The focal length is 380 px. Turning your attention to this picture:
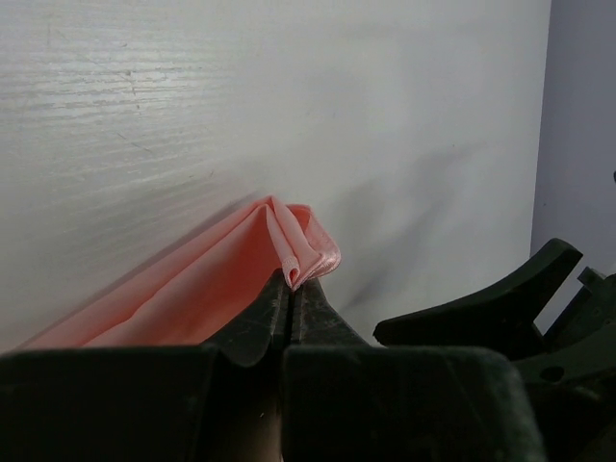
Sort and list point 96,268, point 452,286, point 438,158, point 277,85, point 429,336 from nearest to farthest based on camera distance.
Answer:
point 96,268 < point 277,85 < point 429,336 < point 438,158 < point 452,286

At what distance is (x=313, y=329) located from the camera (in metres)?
0.086

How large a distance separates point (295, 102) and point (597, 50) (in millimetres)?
519

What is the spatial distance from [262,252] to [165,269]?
4.3cm

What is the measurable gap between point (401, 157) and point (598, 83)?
16.52 inches

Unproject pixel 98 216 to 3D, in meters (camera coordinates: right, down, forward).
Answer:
(-0.076, -0.007, 0.133)

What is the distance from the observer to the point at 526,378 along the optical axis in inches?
6.01

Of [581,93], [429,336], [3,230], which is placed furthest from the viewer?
[581,93]

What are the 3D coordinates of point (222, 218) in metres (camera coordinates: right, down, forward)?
(-0.040, -0.008, 0.172)

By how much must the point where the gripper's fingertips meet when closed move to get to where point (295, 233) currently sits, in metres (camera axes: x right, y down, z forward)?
(0.000, -0.017, 0.001)

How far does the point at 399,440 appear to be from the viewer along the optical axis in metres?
0.029

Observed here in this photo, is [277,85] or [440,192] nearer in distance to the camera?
[277,85]

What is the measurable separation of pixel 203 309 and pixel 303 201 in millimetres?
81

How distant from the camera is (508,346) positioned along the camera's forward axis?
0.220m

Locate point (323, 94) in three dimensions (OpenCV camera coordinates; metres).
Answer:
(0.007, -0.078, 0.206)

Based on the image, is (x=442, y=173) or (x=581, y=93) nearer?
(x=442, y=173)

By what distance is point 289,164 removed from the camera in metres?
0.196

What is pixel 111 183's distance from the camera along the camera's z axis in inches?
5.29

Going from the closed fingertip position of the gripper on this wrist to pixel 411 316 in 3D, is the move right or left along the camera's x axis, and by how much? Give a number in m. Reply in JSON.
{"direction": "right", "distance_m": 0.066}

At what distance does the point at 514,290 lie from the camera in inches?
8.22

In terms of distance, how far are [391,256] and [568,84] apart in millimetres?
446

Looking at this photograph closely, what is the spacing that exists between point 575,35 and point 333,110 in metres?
0.488

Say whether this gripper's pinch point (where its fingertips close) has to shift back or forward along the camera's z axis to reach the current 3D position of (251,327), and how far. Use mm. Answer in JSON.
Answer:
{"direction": "back", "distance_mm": 61}

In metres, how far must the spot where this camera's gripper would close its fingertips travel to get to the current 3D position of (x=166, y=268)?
0.053

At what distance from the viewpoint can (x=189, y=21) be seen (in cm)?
14.6

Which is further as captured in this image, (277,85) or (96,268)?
(277,85)

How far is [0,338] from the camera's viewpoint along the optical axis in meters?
0.118
